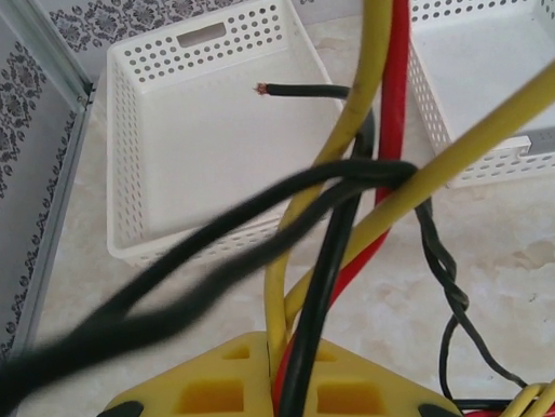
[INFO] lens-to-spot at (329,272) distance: 6.5 centimetres
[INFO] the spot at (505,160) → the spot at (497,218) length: 6.1 centimetres
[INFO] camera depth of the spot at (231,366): 7.6 centimetres
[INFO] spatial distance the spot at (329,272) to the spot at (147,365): 39.5 centimetres
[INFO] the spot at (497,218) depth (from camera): 42.5 centimetres
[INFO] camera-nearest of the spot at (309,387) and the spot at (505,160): The spot at (309,387)
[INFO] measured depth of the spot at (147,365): 40.9 centimetres
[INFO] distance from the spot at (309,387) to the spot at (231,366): 1.5 centimetres
